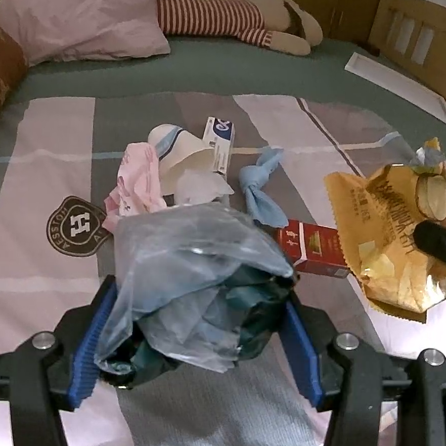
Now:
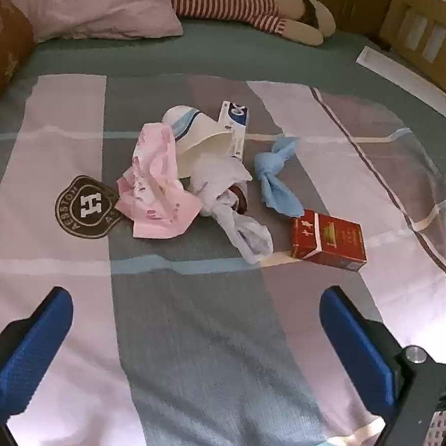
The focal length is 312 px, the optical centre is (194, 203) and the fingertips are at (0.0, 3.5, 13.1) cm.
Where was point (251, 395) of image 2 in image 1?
[239, 403]
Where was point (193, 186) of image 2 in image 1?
[176, 203]
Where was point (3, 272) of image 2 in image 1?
out of view
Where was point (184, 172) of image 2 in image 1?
[167, 189]
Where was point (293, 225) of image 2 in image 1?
[277, 236]
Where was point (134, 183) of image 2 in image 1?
[119, 202]
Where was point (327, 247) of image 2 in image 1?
[312, 255]
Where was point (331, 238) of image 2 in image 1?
[316, 246]
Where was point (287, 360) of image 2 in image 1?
[274, 369]
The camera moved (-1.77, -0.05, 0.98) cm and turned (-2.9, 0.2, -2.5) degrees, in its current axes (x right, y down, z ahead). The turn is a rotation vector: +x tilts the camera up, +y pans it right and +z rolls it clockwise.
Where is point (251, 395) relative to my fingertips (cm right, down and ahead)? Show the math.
Match in image 1: (239, 403)
Lens distortion: too large to triangulate
Estimated depth ≈ 21.7 cm
Right of the camera ≈ 4.6 cm
Down from the camera ≈ 15.7 cm
From the fingertips = (right, down, depth) - fingertips = (4.6, 15.7, 21.7) - (0.0, 3.5, 13.1) = (4.6, 12.2, 8.6) cm
Between the fingers? no
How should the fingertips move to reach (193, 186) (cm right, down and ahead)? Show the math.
Match in image 1: (176, 203)
Lens distortion: small
With the camera's turn undone = (176, 203) rotated by (2.9, -0.2, 2.5) degrees = (175, 186)
Shift in x = 175 - 193 = -18 px
Pixels from centre = 175 - 194 = -19 px
Depth = (focal length · move right - pixels from centre · move ahead) / shift = (312 · (-1.77) - (-19) · 0.98) / (-18) = (-552.24 - (-18.62)) / (-18) = -533.62 / (-18) = 29.6 cm
Right of the camera = (x - centre x) · depth / focal length = (193 - 194) · 29.6 / 312 = -0.1 cm
Down from the camera = (y - centre y) · depth / focal length = (186 - 203) · 29.6 / 312 = -1.6 cm
From the fingertips = (right, down, depth) - fingertips = (-0.1, -1.6, 29.6) - (0.0, 3.5, 13.1) = (-0.1, -5.1, 16.5) cm
Between the fingers? no
